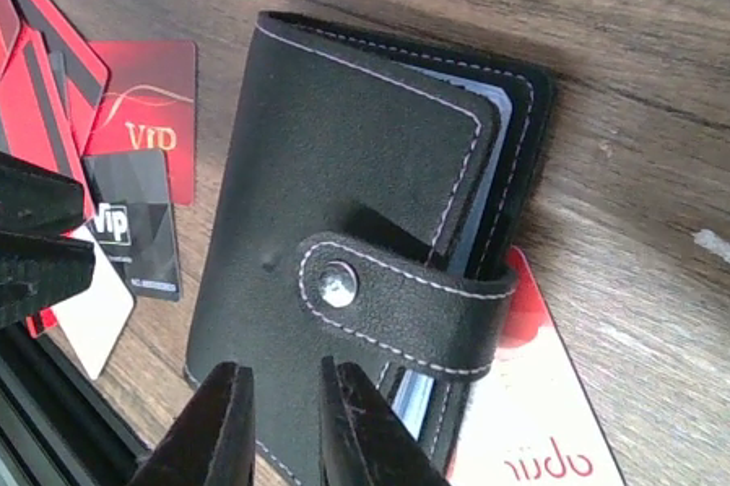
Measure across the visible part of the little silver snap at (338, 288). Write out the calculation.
True size ≈ 1.0 cm
Edge pixels: (338, 260), (338, 308)
Size in the image = 308 − 260 = 48 px
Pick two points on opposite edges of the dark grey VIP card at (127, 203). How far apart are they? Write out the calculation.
True size ≈ 5.3 cm
Edge pixels: (122, 154), (139, 294)
Size in the image = √((139 − 122)² + (294 − 154)²) = 141 px
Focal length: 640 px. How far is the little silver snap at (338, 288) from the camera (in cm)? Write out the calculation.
Depth = focal length × true size / size in the image = 640 × 1.0 / 48 = 13.3 cm
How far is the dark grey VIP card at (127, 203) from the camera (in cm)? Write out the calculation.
Depth = focal length × true size / size in the image = 640 × 5.3 / 141 = 24.1 cm
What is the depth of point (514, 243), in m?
0.135
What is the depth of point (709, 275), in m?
0.111
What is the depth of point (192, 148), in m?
0.207
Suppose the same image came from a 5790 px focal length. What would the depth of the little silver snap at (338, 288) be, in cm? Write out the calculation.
Depth = focal length × true size / size in the image = 5790 × 1.0 / 48 = 120.6 cm
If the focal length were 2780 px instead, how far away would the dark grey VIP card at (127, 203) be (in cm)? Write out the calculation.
Depth = focal length × true size / size in the image = 2780 × 5.3 / 141 = 104.5 cm
